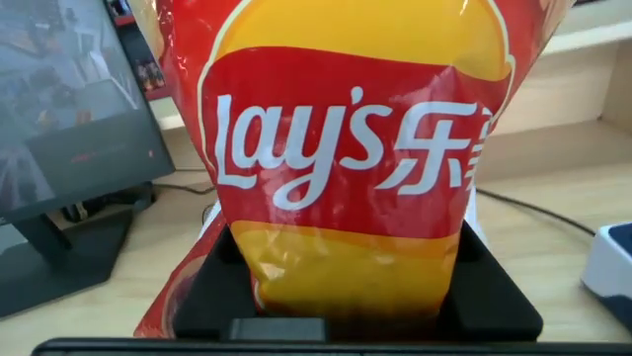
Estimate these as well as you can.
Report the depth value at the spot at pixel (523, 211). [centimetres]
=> Its depth is about 42.3 cm.
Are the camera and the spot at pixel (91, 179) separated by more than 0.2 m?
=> yes
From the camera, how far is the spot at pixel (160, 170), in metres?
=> About 0.495 m.
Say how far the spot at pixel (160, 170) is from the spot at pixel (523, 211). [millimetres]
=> It comes to 512 mm.
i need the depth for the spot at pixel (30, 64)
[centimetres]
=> The camera is 44.0 cm from the spot at pixel (30, 64).
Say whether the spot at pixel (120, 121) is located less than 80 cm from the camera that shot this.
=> yes
